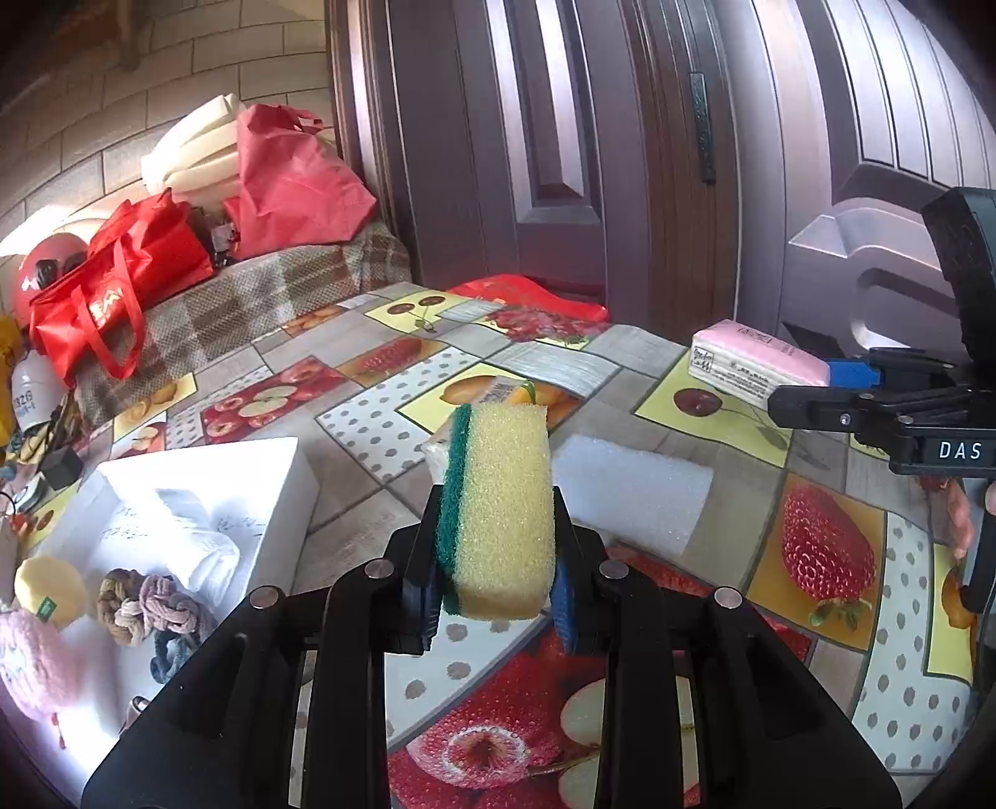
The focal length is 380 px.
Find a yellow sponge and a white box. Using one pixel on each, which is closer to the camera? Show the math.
Yellow sponge: at (499, 563), depth ≈ 8.4 cm
White box: at (257, 490), depth ≈ 21.9 cm
Comparison: 8.4 < 21.9
Closer to the camera: yellow sponge
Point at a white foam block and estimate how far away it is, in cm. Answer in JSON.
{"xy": [648, 498], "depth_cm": 17.6}
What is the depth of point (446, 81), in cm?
61.9
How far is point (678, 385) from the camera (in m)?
0.289
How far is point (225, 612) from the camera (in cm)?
14.8
